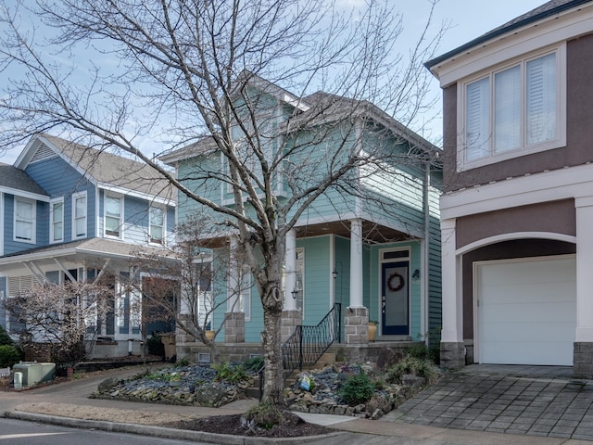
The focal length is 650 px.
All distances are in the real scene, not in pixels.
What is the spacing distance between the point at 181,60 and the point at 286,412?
18.5ft

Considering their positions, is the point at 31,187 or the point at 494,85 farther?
the point at 31,187

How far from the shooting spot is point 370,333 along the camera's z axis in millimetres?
16375

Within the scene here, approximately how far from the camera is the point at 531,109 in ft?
40.7

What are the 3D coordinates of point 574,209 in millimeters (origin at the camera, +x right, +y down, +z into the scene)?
(4944, -222, 11570)

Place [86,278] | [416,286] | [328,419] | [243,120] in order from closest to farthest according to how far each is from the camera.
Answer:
[328,419] → [243,120] → [416,286] → [86,278]

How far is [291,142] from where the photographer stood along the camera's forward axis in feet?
54.0

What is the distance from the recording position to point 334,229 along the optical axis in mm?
17328

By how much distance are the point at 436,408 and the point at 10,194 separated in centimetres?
1857

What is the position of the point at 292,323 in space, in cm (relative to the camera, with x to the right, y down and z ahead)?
(-10, 248, 1606)

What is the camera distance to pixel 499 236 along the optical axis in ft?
41.8

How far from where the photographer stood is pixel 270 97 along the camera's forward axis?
535 inches

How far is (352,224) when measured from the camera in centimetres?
1540

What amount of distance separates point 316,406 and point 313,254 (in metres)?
7.14

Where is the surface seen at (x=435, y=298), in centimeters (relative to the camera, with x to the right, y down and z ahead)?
(388, 214, 1825)

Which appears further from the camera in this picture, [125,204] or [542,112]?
[125,204]

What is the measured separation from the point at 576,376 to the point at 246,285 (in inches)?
366

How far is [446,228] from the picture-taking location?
539 inches

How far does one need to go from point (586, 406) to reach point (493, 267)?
476 centimetres

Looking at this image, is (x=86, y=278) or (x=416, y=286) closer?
(x=416, y=286)

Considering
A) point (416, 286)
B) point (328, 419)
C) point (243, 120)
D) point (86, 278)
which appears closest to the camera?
point (328, 419)

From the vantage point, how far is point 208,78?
33.9 feet

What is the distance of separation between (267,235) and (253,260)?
45 cm
